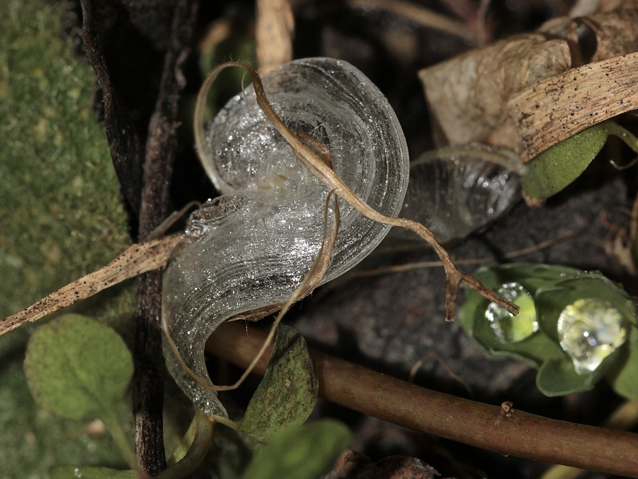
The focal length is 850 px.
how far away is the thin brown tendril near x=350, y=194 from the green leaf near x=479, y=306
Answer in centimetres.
2.1 cm
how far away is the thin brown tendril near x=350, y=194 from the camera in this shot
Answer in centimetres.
7.2 cm
